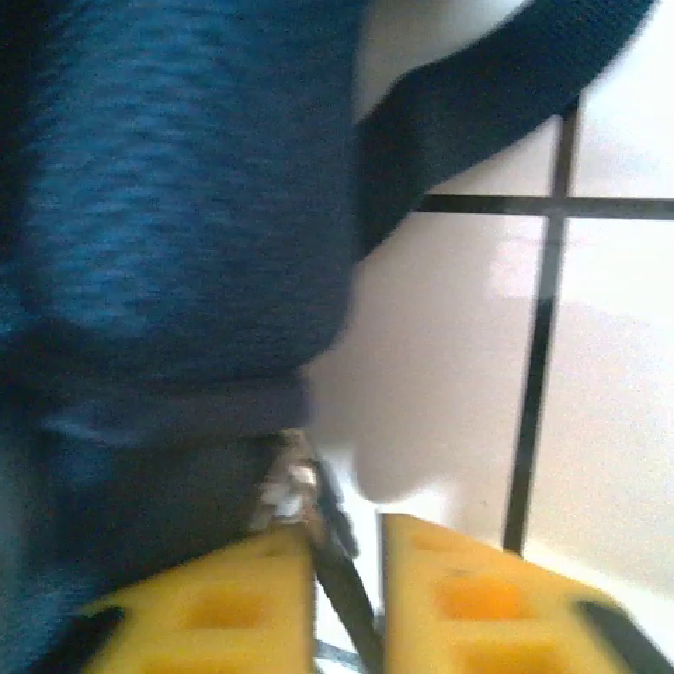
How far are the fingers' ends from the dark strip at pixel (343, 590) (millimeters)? 7 mm
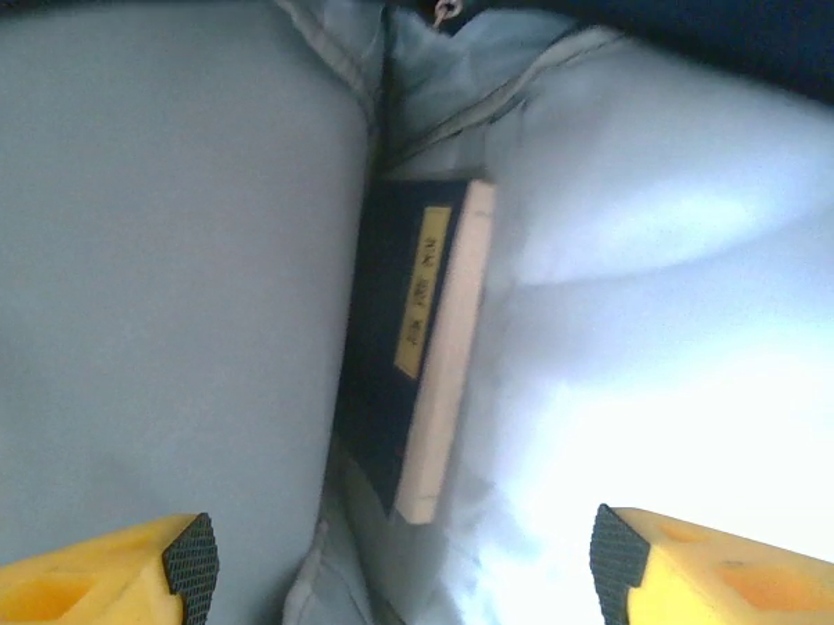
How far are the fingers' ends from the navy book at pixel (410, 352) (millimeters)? 177 mm
